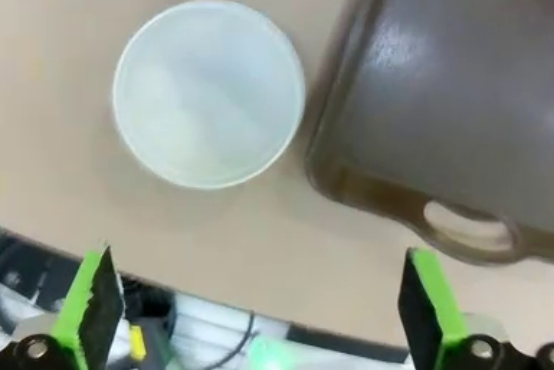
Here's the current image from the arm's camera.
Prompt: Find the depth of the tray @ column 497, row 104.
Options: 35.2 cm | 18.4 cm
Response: 35.2 cm

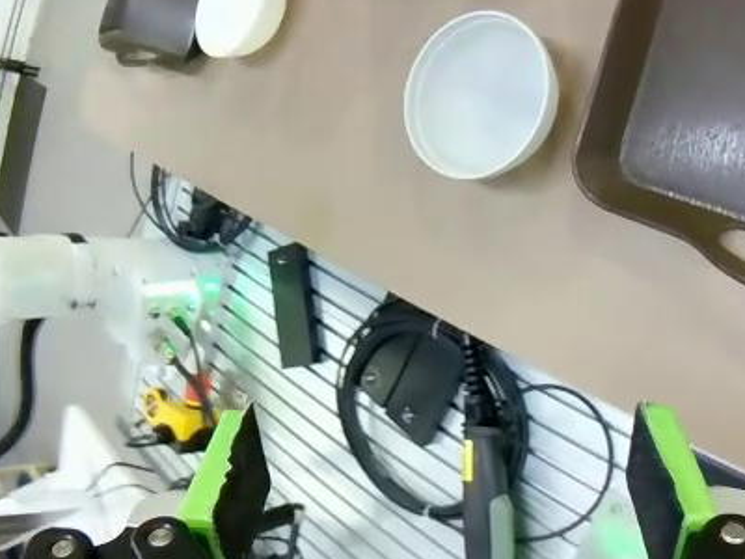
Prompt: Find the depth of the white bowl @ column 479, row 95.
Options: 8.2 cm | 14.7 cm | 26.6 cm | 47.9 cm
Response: 47.9 cm

